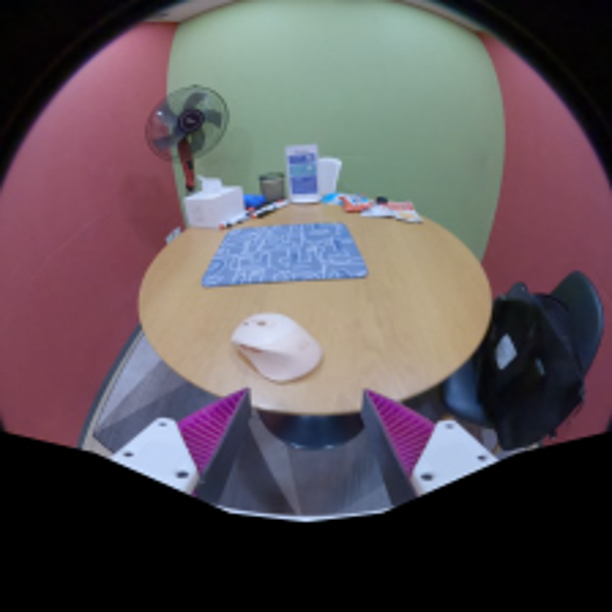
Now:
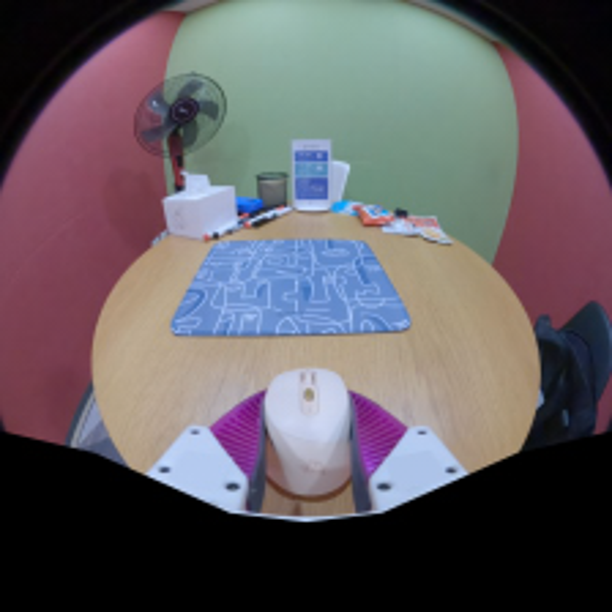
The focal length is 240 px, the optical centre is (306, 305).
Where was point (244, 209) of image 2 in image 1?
[250, 204]
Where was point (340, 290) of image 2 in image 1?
[319, 255]
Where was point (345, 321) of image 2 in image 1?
[320, 272]
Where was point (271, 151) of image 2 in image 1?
[272, 152]
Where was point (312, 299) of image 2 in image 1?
[299, 261]
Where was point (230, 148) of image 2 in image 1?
[235, 151]
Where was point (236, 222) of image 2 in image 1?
[244, 214]
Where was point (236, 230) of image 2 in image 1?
[245, 220]
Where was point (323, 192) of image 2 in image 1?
[313, 187]
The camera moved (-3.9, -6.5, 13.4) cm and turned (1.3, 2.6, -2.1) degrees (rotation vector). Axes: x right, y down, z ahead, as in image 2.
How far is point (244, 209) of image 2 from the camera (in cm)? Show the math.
In image 1: (250, 204)
Lens distortion: too large to triangulate
Estimated depth ≈ 54.9 cm
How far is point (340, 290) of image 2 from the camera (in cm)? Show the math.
In image 1: (319, 255)
Lens distortion: small
Corrected for the turn = (319, 255) rotated by (-1.3, -2.6, 2.1) degrees = (310, 261)
Parallax in x = 310 - 340 = -30 px
Pixels from centre = 310 - 306 = 4 px
Depth = (focal length * move right - pixels from centre * move ahead) / parallax = (240 * (-3.9) - 4 * 13.4) / (-30) = (-936 - 53.6) / (-30) = -989.6 / (-30) = 33.0 cm
